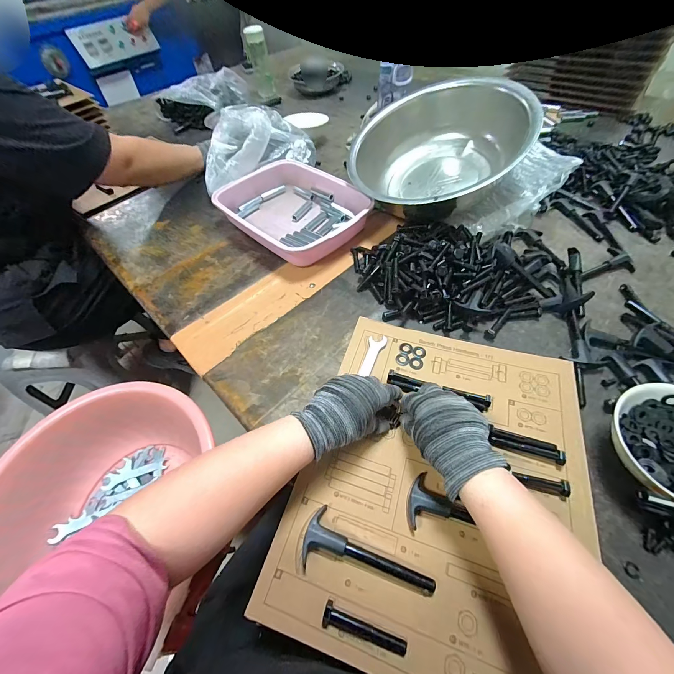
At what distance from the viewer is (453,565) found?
303 millimetres

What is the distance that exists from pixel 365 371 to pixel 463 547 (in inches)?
8.84

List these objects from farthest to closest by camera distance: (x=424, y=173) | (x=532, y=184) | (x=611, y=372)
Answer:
(x=424, y=173) > (x=532, y=184) > (x=611, y=372)

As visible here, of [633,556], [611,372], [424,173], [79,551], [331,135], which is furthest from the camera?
[331,135]

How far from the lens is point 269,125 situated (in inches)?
29.12

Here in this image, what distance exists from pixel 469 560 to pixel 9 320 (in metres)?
1.020

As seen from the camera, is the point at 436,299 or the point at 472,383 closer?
the point at 472,383

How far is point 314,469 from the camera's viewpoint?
35.9cm

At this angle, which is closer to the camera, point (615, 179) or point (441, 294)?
point (441, 294)

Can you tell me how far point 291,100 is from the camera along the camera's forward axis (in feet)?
4.272

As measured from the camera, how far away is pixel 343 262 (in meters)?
0.606

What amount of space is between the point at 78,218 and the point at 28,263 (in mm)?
167

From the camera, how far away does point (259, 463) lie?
27.7cm

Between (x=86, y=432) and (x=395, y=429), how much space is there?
53.8 centimetres

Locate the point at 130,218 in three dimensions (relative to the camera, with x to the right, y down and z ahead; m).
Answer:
(-0.526, -0.303, 0.781)

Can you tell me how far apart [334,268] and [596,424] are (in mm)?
465

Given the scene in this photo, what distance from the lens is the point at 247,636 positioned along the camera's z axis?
331mm

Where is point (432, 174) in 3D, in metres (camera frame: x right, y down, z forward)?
(0.221, -0.375, 0.706)

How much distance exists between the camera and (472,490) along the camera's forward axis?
0.269m

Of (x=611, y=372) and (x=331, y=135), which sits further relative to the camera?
(x=331, y=135)

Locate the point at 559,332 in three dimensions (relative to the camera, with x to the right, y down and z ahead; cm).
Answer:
(34.9, -0.6, 47.9)

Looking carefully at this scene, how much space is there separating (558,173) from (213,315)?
27.44 inches

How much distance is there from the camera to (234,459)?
10.93 inches
